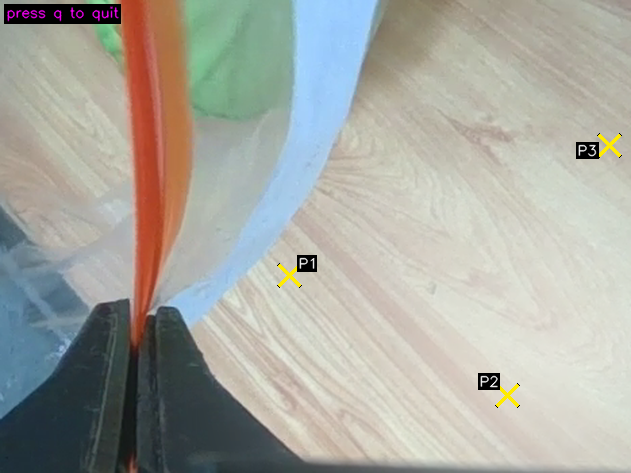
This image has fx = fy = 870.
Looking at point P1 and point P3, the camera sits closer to point P3.
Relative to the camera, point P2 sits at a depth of 341 millimetres.
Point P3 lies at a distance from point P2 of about 97 millimetres.
